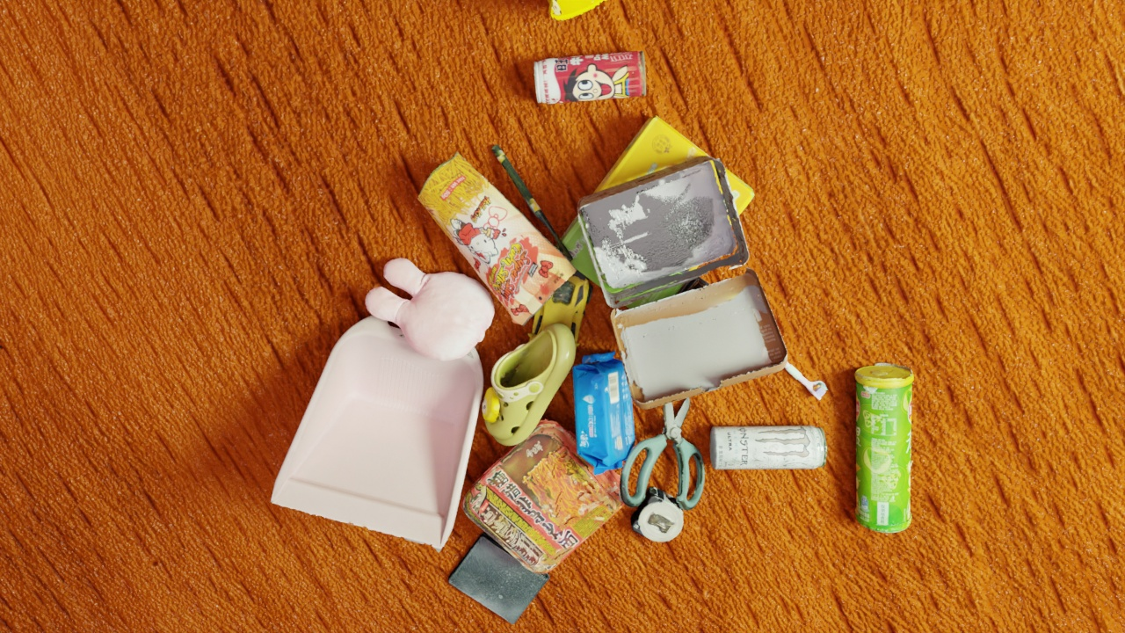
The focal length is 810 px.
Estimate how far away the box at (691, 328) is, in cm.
92.8
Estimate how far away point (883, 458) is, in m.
1.032
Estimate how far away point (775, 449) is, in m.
1.053
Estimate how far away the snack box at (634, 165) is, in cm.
101.1
